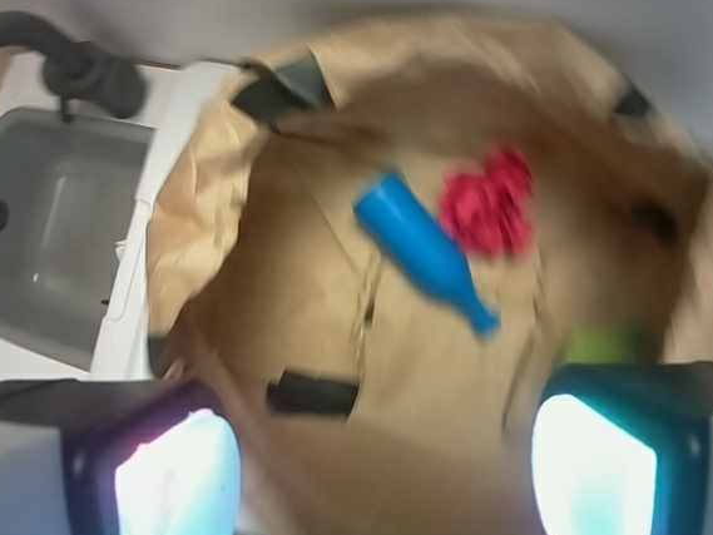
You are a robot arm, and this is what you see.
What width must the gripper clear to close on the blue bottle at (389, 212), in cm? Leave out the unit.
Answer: 3.2
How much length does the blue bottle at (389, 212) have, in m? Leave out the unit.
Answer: 0.114
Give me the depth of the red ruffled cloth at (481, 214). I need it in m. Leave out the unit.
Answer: 0.240
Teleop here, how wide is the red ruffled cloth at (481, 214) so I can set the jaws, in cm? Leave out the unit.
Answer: 5.0
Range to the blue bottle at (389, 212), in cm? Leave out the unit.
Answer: 24.0
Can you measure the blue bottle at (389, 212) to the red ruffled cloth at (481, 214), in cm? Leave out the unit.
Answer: 5.4
